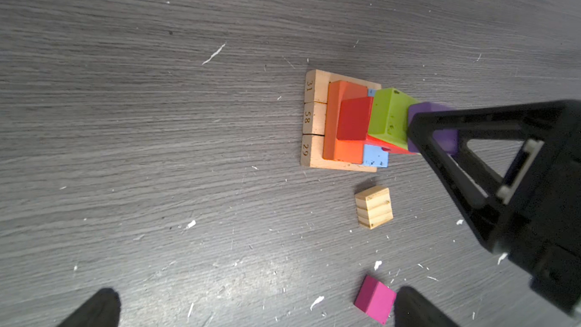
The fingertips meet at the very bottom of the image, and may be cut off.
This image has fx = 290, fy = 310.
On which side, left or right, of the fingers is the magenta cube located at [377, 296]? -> Right
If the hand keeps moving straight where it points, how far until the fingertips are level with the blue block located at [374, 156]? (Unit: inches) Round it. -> 6 inches
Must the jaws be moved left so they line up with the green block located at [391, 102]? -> No
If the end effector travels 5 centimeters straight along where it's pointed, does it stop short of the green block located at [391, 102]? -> Yes
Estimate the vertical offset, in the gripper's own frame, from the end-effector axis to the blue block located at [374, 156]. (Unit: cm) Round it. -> 3 centimeters down
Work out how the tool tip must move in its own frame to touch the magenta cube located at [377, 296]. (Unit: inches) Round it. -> 5 inches to the right, then 6 inches down, then 4 inches forward
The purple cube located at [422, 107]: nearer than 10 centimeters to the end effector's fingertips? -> No
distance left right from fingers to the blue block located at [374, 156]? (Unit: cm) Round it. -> 11 centimeters to the right
